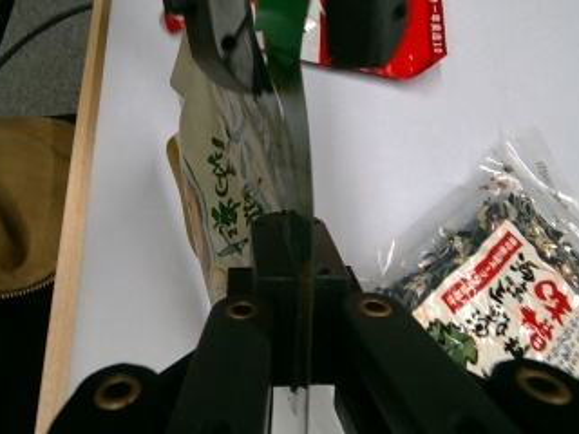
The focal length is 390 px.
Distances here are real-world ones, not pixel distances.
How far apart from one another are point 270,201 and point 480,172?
0.827 feet

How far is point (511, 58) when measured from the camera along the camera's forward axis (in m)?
0.36

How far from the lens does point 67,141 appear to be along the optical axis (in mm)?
307

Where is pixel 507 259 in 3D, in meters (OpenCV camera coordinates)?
(0.143, 0.028, 0.274)

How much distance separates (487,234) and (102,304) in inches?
9.81

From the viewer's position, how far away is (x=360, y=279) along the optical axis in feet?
0.84

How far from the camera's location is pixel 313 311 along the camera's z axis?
0.262ft

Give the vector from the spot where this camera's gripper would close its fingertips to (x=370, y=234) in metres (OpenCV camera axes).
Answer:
(0.055, 0.005, 0.157)

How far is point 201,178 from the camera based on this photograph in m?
0.16

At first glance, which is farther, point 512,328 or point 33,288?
point 512,328

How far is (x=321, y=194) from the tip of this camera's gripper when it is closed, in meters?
0.16

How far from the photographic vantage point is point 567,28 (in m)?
0.39

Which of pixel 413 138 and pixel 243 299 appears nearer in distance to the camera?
pixel 243 299

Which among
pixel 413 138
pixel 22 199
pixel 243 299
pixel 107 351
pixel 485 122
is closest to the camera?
pixel 243 299

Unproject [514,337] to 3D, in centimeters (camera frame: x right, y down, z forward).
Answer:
(13.9, 7.5, 25.8)

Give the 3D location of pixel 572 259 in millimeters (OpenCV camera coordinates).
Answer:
(196, 30, 293)

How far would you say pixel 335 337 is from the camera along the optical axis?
0.08 m

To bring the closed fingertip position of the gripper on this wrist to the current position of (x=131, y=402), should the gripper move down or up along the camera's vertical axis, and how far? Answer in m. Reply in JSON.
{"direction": "down", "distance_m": 0.019}

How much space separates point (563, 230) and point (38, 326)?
0.36 m

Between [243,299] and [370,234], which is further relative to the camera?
[370,234]

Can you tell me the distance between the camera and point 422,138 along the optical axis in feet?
1.00

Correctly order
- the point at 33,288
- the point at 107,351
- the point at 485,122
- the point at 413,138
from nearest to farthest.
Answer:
the point at 107,351 → the point at 33,288 → the point at 413,138 → the point at 485,122

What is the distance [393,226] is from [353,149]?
0.06m

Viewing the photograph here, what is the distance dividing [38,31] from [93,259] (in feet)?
3.33

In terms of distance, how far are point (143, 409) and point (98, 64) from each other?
0.27 meters

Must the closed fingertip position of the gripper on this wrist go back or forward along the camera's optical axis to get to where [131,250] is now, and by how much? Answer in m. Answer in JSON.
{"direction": "forward", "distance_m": 0.111}

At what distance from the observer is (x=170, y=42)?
0.27m
